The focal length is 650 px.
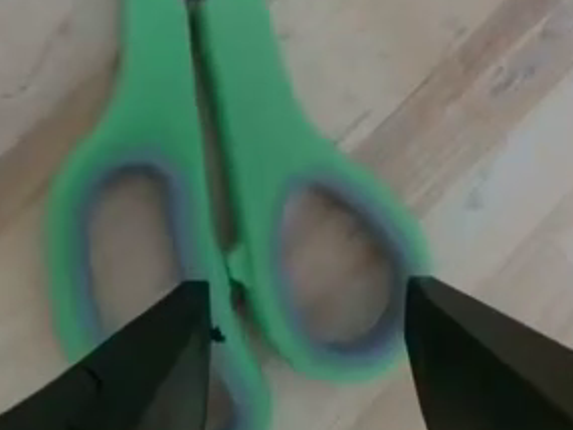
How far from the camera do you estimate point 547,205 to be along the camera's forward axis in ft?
0.525

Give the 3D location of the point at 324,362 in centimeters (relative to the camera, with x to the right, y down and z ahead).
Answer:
(0.7, 3.0, 13.4)

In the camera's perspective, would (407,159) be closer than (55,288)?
No

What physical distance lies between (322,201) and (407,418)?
5.8 centimetres

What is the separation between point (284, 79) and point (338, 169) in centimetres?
2.1

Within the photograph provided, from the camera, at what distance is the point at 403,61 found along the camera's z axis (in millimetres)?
141

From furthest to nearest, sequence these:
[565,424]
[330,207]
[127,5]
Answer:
[330,207]
[127,5]
[565,424]

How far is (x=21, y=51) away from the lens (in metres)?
0.111

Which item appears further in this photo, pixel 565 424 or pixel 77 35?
pixel 77 35

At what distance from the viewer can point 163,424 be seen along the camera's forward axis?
0.073 metres

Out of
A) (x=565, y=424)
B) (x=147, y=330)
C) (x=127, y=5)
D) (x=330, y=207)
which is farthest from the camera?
(x=330, y=207)

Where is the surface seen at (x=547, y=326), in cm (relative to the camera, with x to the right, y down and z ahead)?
(6.4, 2.7, 16.6)

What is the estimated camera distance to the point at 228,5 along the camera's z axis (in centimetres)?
11.4

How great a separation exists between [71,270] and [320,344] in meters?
0.052

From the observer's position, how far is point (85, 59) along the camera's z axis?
0.374ft

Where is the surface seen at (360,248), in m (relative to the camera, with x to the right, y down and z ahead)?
(0.015, 0.007, 0.137)

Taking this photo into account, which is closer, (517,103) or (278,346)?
(278,346)

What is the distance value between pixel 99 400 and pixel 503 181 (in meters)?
0.116

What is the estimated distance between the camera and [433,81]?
0.144 meters

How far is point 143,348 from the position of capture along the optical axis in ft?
0.257

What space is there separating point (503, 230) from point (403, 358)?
0.126 feet

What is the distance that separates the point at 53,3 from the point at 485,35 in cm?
9.3

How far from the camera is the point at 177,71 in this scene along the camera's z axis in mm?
113
